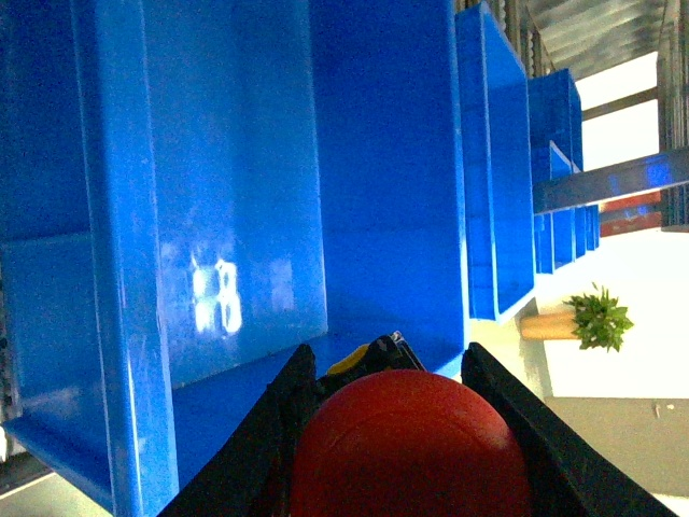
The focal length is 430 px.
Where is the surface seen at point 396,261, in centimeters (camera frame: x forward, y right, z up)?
(44.6, 5.5, 0.4)

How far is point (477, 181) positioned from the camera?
1.813ft

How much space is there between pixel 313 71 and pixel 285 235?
7.48 inches

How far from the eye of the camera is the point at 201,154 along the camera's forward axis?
0.374m

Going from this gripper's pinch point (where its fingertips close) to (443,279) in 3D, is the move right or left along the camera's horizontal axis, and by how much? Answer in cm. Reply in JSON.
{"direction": "right", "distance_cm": 8.9}

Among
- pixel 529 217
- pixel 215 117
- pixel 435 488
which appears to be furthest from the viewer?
pixel 529 217

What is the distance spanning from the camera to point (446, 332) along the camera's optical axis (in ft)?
1.391

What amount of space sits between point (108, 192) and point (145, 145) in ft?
0.065

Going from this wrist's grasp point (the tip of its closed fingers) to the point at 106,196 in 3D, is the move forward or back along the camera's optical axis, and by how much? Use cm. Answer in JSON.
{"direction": "forward", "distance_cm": 3.0}

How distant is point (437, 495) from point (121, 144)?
12.9cm

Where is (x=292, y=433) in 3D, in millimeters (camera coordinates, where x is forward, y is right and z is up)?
(72, -9, -28)

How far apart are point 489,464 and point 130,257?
0.389 feet

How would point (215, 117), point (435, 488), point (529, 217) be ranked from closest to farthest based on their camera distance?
point (435, 488), point (215, 117), point (529, 217)

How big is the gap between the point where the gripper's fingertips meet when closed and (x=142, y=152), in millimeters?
100

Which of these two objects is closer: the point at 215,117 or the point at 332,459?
the point at 332,459

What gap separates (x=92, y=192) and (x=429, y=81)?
34.8 centimetres

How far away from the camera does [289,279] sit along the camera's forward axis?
0.446 m

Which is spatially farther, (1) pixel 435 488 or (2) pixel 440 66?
(2) pixel 440 66

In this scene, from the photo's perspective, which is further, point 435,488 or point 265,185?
point 265,185

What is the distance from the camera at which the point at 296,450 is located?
7.1 cm

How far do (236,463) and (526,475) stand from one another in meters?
0.044

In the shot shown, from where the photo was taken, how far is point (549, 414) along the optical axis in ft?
0.240

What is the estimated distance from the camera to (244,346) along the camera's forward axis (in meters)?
0.401

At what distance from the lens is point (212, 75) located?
38.6cm

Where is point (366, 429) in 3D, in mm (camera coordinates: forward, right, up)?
(67, 4, -25)

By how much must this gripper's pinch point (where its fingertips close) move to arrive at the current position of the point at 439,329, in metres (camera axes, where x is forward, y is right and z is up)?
(0.325, 0.087, -0.042)

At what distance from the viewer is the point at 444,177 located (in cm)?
40.9
